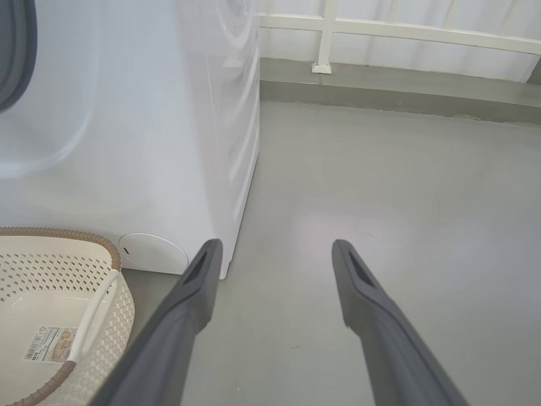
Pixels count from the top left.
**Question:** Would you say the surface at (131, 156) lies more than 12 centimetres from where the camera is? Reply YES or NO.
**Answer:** YES

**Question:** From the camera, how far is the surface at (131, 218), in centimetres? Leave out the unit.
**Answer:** 37.7

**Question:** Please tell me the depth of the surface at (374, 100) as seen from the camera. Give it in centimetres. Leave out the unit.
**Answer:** 101.5

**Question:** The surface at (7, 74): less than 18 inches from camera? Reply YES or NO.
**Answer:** YES

